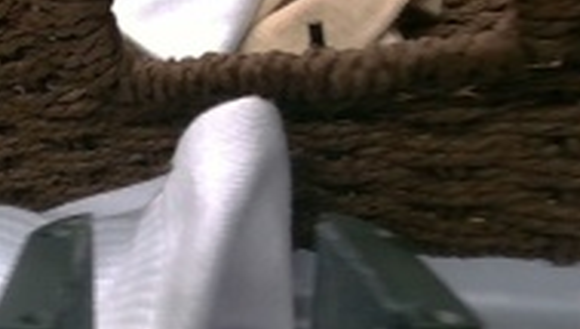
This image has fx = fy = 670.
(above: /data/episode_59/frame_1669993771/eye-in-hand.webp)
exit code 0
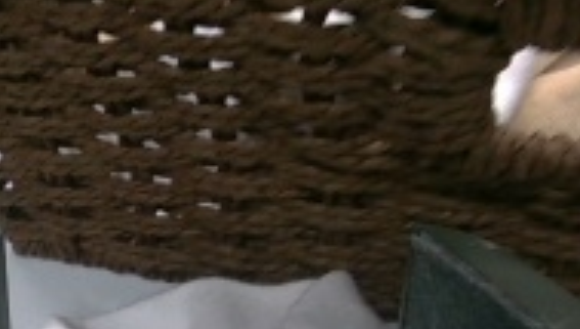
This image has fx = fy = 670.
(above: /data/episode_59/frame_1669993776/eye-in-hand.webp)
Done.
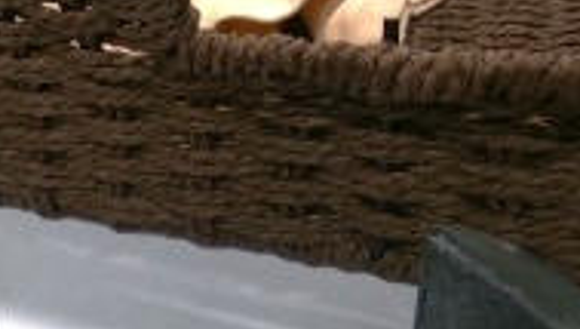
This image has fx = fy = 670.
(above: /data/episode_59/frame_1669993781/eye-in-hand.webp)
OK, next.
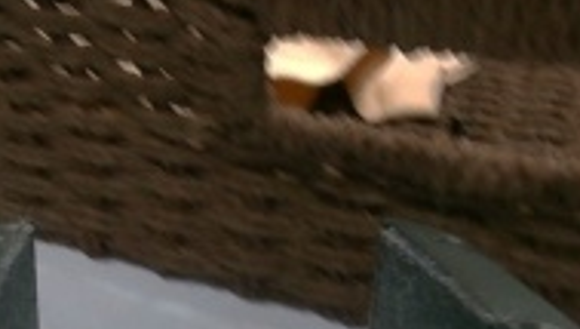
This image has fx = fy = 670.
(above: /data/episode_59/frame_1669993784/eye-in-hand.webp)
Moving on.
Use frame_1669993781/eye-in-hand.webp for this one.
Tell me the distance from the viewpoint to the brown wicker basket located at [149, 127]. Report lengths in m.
0.179

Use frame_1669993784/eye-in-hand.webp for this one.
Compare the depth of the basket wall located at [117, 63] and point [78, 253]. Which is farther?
point [78, 253]

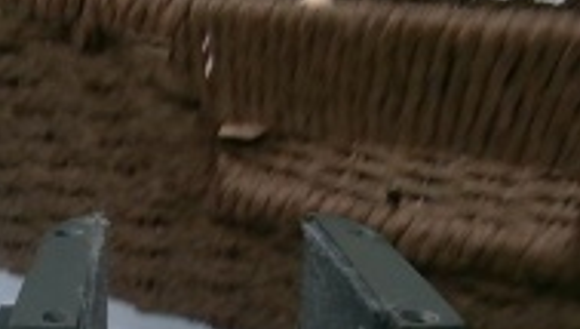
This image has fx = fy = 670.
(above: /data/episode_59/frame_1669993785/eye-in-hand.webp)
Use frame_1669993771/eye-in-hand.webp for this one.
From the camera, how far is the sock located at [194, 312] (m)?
0.097

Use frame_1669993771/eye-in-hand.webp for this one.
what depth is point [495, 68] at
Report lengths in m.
0.140

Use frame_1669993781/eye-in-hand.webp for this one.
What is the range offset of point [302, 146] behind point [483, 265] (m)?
0.076

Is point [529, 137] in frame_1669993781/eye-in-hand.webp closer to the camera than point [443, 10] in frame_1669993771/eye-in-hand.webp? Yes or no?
Yes

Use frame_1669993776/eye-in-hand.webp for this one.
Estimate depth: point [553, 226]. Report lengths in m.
0.156

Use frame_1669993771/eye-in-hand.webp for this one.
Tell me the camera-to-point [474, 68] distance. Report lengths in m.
0.141

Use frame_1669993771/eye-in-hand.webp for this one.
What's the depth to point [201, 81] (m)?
0.150

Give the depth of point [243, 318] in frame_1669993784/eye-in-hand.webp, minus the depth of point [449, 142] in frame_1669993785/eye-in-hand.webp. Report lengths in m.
0.055

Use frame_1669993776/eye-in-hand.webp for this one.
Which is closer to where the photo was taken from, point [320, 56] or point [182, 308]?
point [320, 56]

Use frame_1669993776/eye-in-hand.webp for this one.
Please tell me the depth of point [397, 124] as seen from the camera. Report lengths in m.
0.143

